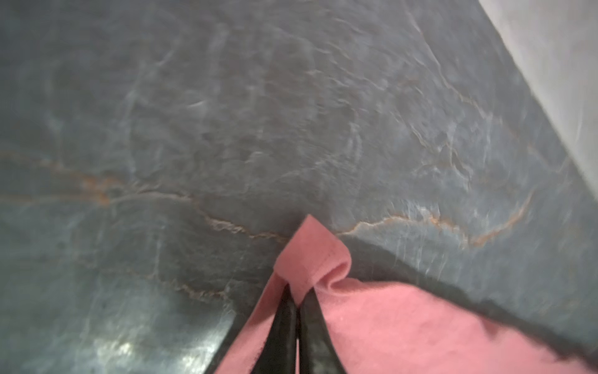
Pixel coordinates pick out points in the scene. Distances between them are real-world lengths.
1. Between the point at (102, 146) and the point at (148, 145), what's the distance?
around 1.3 cm
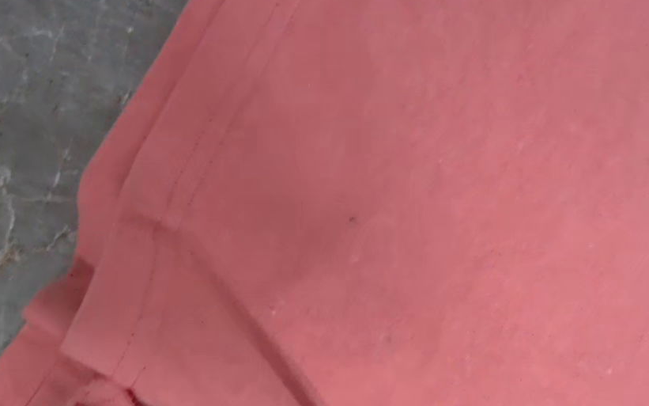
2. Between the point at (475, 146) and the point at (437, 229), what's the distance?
around 3.3 cm
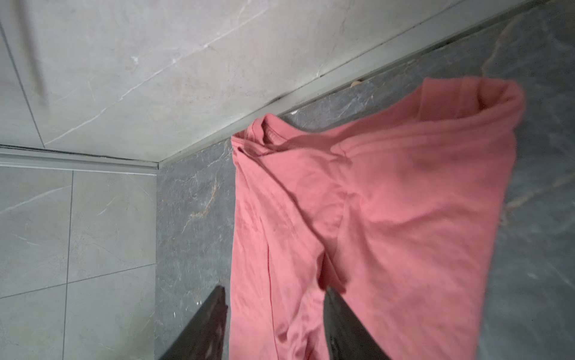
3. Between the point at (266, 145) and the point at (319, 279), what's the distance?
around 15.1 cm
